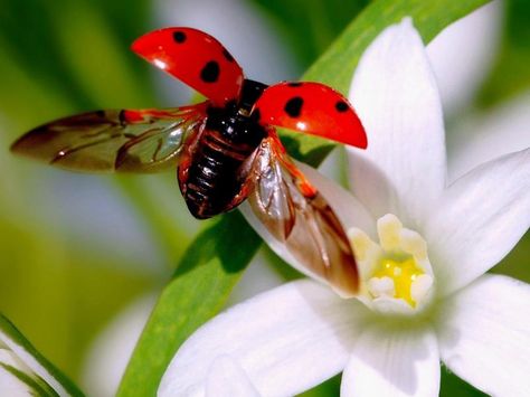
Input: Please report the distance between the lens and the insect.
Output: ~81 millimeters.
Input: How far are the white flower petal located at column 397, row 126 and the insect located at column 219, row 148 from each other?
Output: ~9 millimeters.
